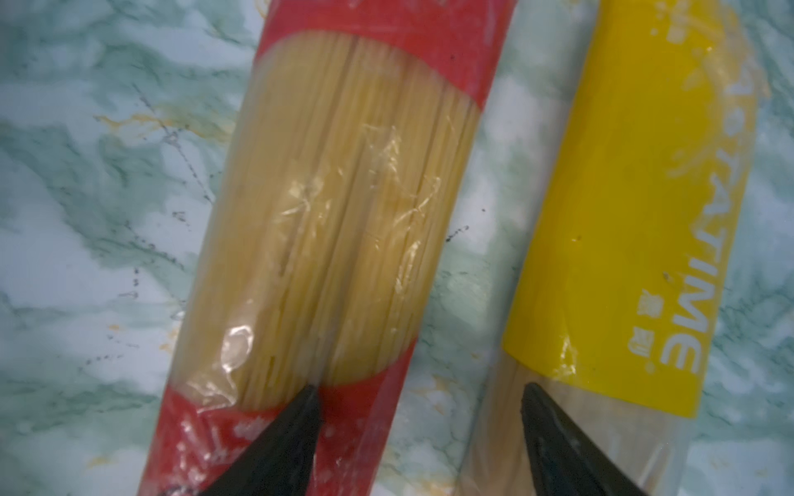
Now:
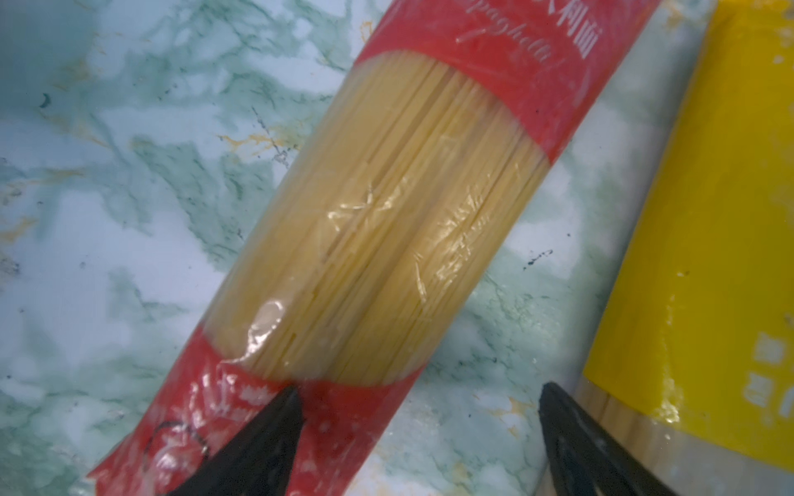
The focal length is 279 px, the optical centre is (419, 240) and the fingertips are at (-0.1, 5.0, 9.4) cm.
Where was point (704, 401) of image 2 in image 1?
[596, 357]
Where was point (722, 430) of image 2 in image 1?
[613, 382]
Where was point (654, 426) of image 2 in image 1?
[553, 385]
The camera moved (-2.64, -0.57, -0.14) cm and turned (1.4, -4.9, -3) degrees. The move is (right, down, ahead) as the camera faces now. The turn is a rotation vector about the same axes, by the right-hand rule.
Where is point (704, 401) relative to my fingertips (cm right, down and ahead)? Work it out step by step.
Same point in image 1: (596, 357)
Lens distortion: small
Without the rotation = (596, 357) rotated by (-1.4, 4.9, 3) degrees = (627, 383)
Disparity in x = 627 - 704 = -77 px
Pixels from centre = 627 - 419 = 208 px
Depth = (focal length * move right - pixels from centre * move ahead) / disparity = (279 * (-2.64) - 208 * (-0.14)) / (-77) = (-736.56 - (-29.12)) / (-77) = -707.44 / (-77) = 9.2 cm
Right of the camera: about 9.4 cm
Down from the camera: about 5.1 cm
From the fingertips = (right, down, depth) - fingertips = (9.4, 5.1, 9.2) - (-0.1, 5.0, 9.4) = (9.5, 0.1, -0.2) cm
Between the fingers? no
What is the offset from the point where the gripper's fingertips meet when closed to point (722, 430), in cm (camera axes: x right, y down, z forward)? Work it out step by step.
Same point in image 1: (613, 382)
Lens distortion: small
Without the rotation = (613, 382) rotated by (-1.4, 4.9, 3) degrees = (645, 412)
Disparity in x = 645 - 722 = -77 px
Pixels from centre = 645 - 419 = 226 px
Depth = (focal length * move right - pixels from centre * move ahead) / disparity = (279 * (-2.64) - 226 * (-0.14)) / (-77) = (-736.56 - (-31.64)) / (-77) = -704.92 / (-77) = 9.2 cm
Right of the camera: about 10.0 cm
Down from the camera: about 5.9 cm
From the fingertips = (right, down, depth) - fingertips = (10.0, 5.9, 9.2) - (-0.1, 5.0, 9.4) = (10.1, 0.9, -0.2) cm
Between the fingers? no
